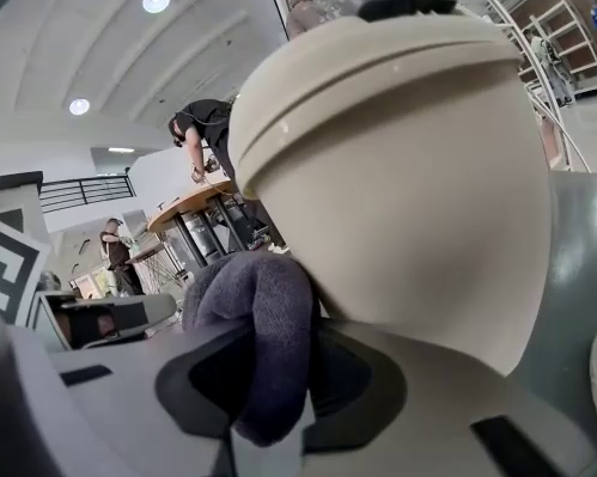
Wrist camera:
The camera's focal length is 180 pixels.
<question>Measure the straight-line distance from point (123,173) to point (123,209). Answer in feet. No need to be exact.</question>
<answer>5</answer>
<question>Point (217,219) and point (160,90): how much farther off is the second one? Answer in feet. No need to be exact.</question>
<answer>5</answer>
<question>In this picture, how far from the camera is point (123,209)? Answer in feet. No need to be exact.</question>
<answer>12</answer>
